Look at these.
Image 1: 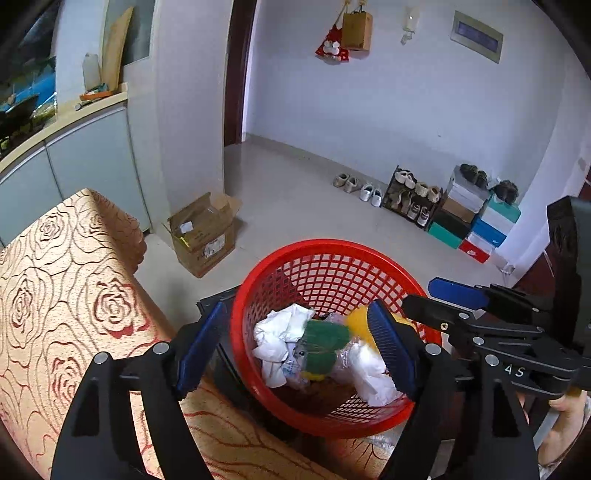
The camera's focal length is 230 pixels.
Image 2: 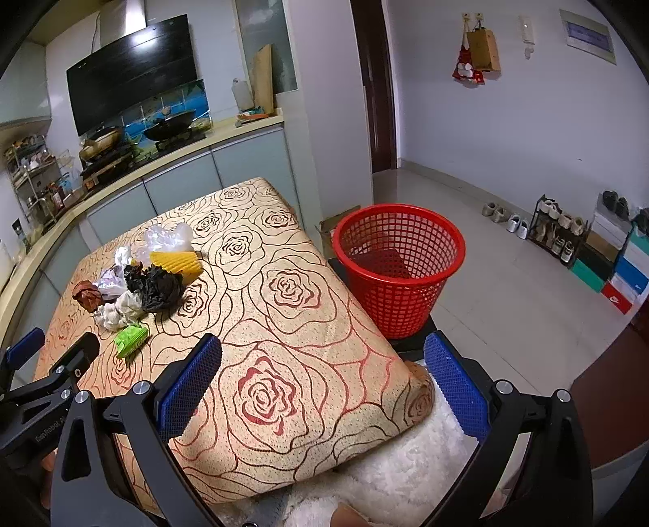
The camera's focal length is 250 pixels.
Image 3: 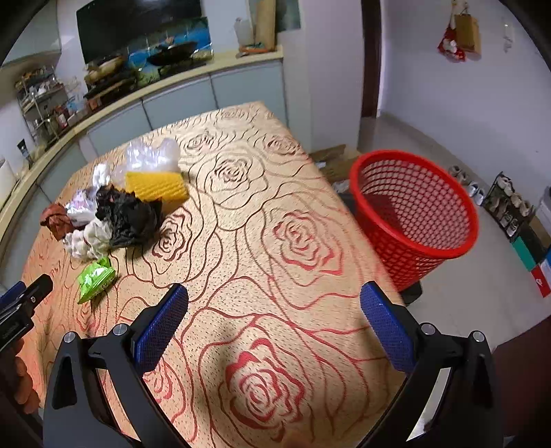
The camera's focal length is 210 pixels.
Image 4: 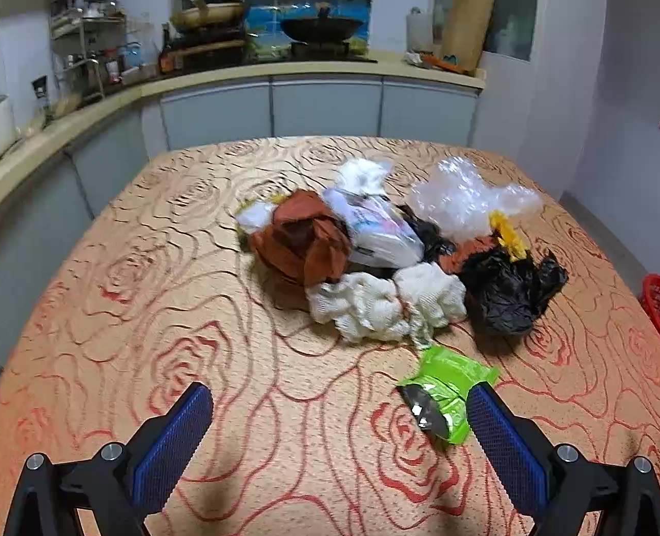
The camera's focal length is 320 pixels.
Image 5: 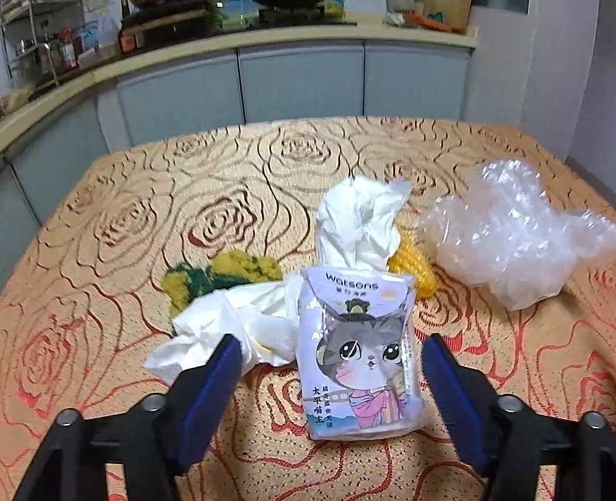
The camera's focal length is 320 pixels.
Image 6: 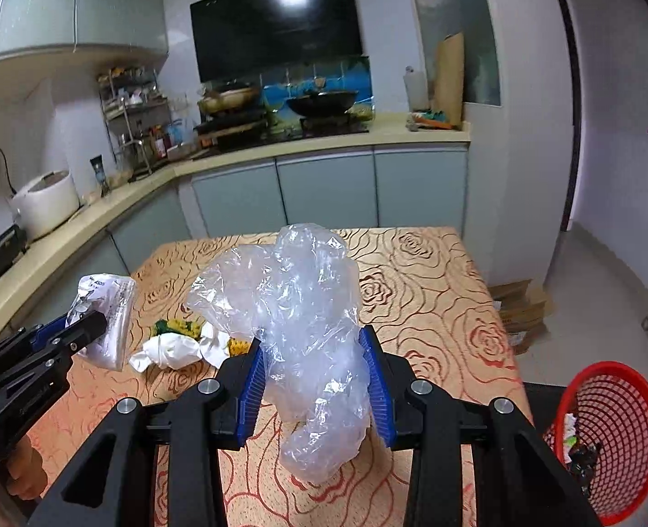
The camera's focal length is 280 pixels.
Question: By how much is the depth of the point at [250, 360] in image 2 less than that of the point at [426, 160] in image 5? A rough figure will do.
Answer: 7 cm

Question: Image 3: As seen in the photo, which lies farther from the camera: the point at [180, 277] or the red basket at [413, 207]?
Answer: The red basket at [413, 207]

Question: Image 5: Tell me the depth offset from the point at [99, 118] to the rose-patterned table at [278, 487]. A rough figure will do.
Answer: -64 cm

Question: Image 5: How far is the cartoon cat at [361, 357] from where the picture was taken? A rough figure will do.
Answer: 11 cm

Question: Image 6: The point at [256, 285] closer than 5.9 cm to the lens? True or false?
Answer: False

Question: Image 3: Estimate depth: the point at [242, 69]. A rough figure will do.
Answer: 84 cm

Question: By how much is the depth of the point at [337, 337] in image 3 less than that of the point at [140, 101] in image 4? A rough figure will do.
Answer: 65 cm

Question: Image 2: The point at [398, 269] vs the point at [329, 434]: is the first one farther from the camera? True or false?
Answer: True

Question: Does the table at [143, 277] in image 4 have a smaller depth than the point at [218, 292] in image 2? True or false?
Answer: True

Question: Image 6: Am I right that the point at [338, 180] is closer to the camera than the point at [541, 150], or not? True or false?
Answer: False

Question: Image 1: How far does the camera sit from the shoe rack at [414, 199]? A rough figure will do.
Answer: 142 cm

